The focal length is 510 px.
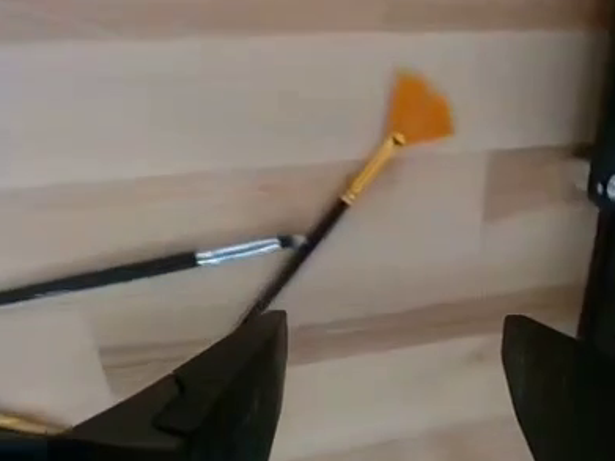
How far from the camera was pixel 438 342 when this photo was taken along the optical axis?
8.90 inches

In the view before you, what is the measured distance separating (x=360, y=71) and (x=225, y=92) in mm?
47

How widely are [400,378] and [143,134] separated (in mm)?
149

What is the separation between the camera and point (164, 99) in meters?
0.173

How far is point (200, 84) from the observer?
0.567ft

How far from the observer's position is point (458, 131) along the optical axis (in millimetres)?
193

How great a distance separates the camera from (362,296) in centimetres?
21.1

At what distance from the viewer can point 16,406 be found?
20.3cm

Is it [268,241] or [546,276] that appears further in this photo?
[546,276]

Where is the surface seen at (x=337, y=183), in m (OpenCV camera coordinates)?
(0.012, -0.018, 0.192)

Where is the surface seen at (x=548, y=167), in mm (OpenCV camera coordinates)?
(99, -26, 204)

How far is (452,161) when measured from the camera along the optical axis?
19.7 cm

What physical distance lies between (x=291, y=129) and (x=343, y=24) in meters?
0.039

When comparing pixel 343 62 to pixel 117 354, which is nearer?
pixel 343 62

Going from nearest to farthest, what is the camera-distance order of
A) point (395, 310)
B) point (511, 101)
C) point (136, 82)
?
point (136, 82) < point (511, 101) < point (395, 310)

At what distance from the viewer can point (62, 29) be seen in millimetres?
161

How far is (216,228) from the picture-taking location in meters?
0.191

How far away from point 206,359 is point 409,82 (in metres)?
0.136

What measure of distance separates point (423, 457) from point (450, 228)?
123 mm

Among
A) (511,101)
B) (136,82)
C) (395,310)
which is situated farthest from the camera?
(395,310)

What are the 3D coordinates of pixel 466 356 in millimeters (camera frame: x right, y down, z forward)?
(74, 59, 232)

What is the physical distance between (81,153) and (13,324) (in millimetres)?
69
